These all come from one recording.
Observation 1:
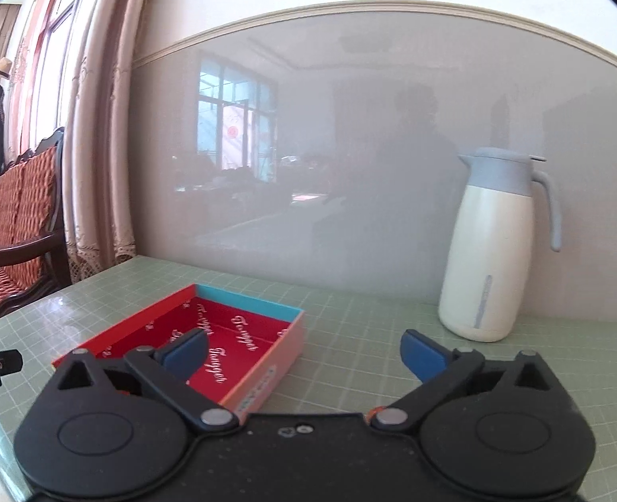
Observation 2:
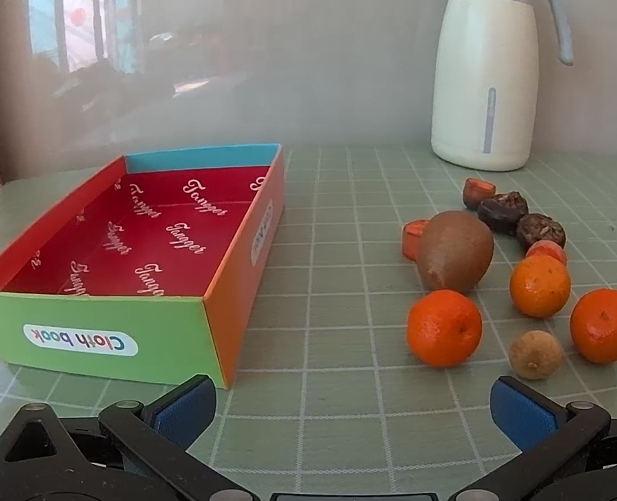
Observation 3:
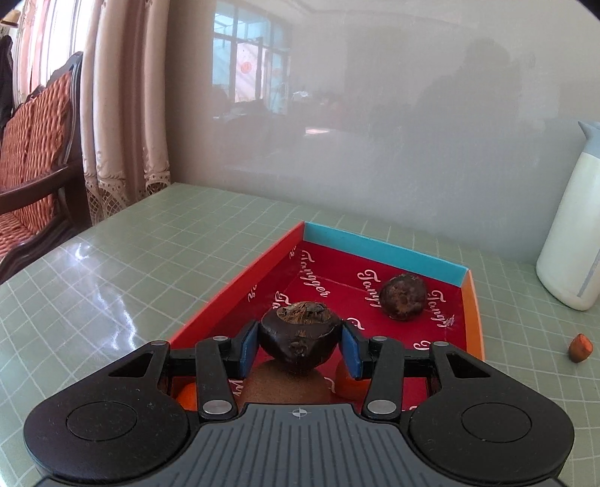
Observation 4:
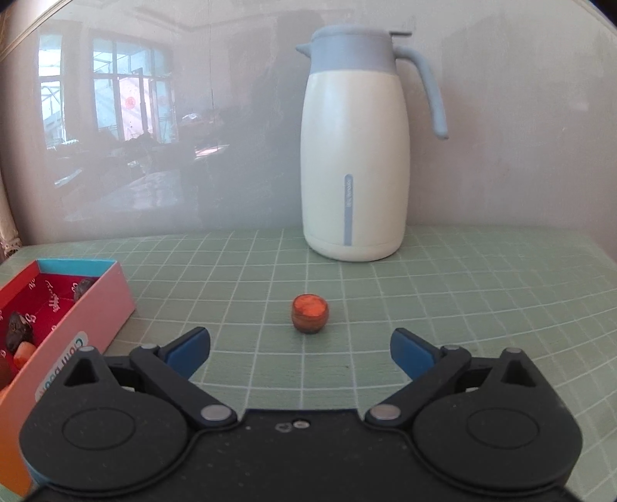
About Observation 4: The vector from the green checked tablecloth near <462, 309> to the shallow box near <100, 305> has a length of 0.326 meters.
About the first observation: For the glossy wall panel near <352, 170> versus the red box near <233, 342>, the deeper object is the glossy wall panel.
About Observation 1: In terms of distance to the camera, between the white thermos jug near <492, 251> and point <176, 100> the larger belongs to point <176, 100>.
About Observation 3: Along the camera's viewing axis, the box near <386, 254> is 0.245 meters out.
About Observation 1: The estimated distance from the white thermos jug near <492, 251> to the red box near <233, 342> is 0.348 meters.
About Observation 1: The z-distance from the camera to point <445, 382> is 0.066 meters.
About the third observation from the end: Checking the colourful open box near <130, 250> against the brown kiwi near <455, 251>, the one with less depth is the brown kiwi.
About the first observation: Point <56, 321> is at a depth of 0.330 meters.
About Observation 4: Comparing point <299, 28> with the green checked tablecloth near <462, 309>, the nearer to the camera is the green checked tablecloth near <462, 309>.
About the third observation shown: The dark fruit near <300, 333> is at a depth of 0.123 meters.
